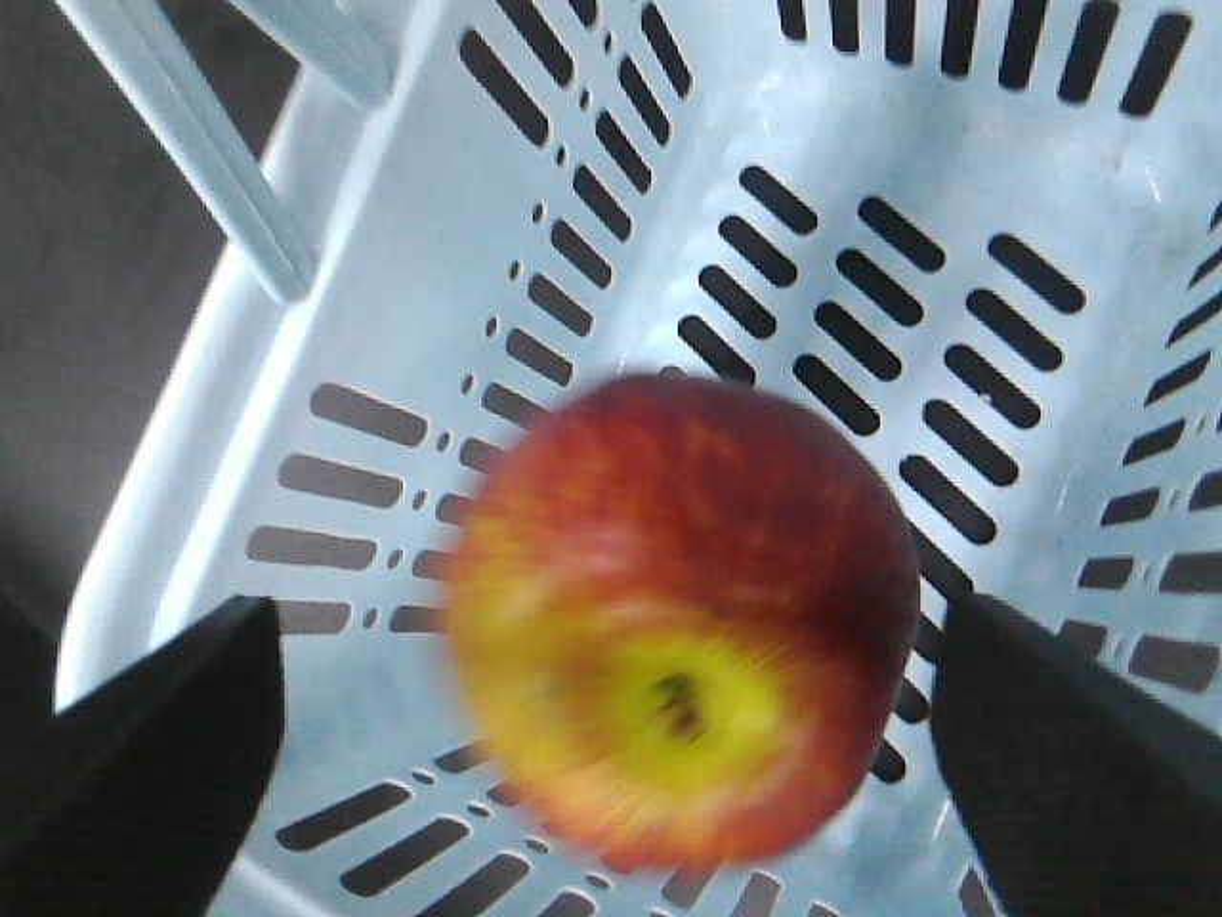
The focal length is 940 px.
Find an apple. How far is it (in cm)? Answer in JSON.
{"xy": [680, 581], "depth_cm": 12.5}
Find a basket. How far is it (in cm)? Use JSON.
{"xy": [927, 220], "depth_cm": 29.8}
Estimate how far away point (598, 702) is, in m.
0.130
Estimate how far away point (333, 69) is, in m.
0.165
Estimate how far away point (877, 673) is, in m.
0.133
